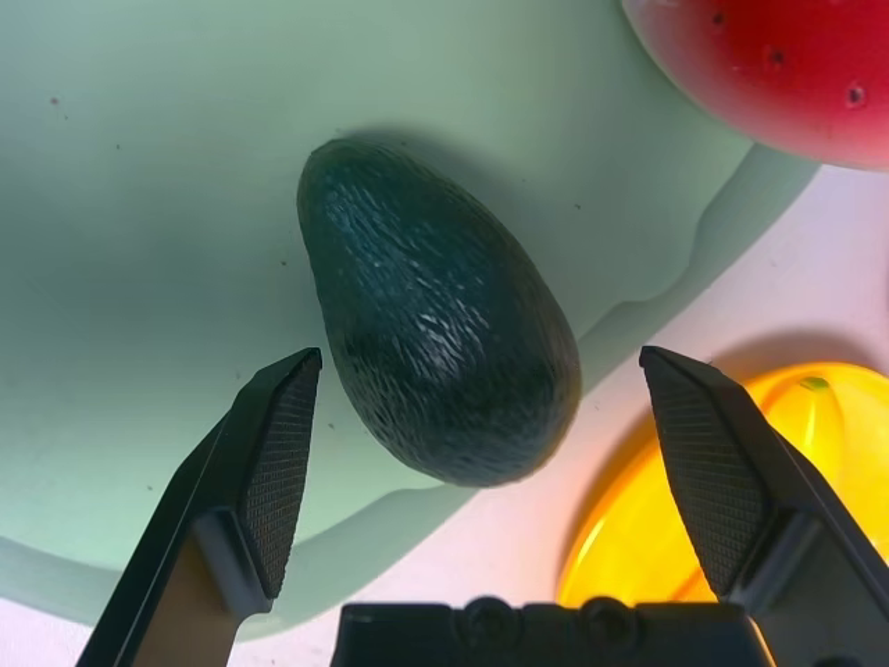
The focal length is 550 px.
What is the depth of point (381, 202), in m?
0.130
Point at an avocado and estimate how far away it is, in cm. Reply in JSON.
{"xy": [454, 348], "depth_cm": 12.1}
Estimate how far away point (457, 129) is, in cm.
15.4
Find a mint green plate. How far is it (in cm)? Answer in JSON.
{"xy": [161, 121], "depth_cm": 13.4}
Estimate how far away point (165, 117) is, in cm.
13.4
